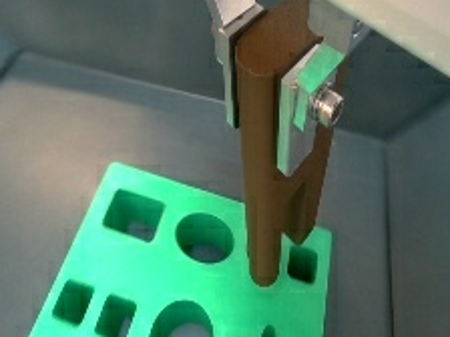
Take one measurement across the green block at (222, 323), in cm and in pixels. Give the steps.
True size ≈ 23.4 cm
Edges: (43, 307), (321, 332)
Size in the image = √((321 - 43)² + (332 - 307)²) = 279 px
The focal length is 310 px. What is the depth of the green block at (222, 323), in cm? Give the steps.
Depth = focal length × true size / size in the image = 310 × 23.4 / 279 = 26.0 cm
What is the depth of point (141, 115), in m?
0.419
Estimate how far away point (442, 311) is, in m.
0.283
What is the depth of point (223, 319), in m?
0.264
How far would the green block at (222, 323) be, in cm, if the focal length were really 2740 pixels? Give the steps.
Depth = focal length × true size / size in the image = 2740 × 23.4 / 279 = 229.8 cm
